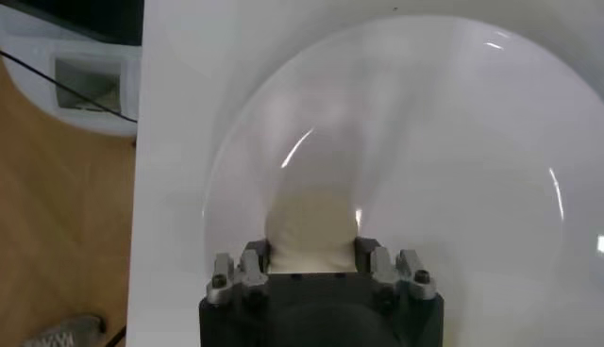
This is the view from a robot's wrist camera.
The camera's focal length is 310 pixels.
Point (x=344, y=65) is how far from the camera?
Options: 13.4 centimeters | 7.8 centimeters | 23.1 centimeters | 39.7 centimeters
23.1 centimeters
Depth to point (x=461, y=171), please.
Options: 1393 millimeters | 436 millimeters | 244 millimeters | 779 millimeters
244 millimeters
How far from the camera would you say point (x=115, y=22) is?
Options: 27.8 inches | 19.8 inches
27.8 inches
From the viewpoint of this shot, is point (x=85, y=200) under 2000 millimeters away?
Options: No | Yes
Yes
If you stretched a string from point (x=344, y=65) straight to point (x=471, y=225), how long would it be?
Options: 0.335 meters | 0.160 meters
0.160 meters
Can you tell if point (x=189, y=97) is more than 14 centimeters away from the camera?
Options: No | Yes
Yes
